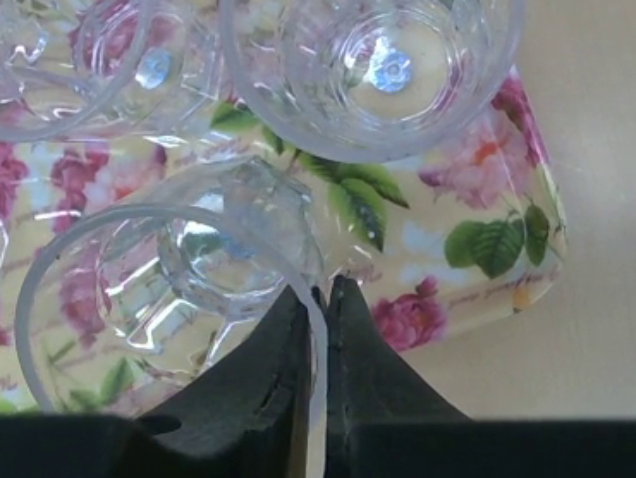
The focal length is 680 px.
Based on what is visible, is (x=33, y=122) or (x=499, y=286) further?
(x=33, y=122)

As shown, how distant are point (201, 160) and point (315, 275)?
0.172ft

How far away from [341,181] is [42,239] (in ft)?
0.35

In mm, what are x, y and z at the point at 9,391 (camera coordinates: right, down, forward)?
(-108, 53, 244)

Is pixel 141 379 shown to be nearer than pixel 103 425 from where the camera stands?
No

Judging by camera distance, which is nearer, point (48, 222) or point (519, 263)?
point (519, 263)

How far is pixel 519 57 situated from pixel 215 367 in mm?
148

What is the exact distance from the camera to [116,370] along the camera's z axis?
0.24 metres

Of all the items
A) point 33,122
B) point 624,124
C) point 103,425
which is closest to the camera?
point 103,425

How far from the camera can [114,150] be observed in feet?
0.75

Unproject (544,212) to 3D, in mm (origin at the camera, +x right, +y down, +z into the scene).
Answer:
(65, -8, 193)

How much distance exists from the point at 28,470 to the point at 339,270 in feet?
0.60

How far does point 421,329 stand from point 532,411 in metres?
0.04

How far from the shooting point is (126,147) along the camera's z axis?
0.748ft

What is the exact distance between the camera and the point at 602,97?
7.78 inches

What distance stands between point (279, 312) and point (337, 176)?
98 mm

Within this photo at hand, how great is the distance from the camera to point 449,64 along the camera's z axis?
203mm

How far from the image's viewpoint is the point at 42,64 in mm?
232

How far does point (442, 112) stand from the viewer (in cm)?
20.4

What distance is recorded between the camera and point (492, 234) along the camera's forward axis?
205 mm

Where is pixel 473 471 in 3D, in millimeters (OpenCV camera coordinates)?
(7, 11, 32)

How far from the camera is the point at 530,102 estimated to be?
0.661ft

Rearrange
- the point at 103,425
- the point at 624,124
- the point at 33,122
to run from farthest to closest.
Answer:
the point at 33,122
the point at 624,124
the point at 103,425
